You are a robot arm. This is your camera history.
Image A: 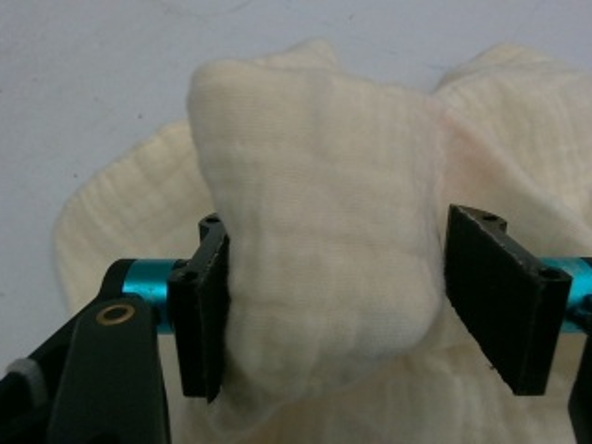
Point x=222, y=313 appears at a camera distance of 78 mm.
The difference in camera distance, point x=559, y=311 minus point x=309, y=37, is -134 mm.
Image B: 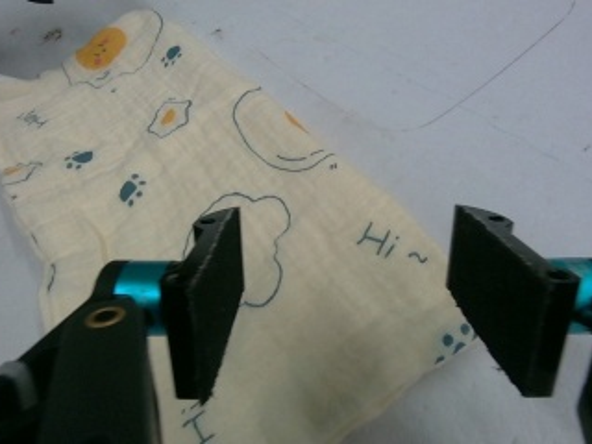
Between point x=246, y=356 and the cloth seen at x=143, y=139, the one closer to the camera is point x=246, y=356.
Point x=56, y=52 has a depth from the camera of 308 mm.
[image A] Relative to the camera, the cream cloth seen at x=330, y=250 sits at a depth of 76 mm.
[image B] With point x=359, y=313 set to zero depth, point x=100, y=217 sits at 62 mm.
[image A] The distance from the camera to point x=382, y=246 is 78 mm.
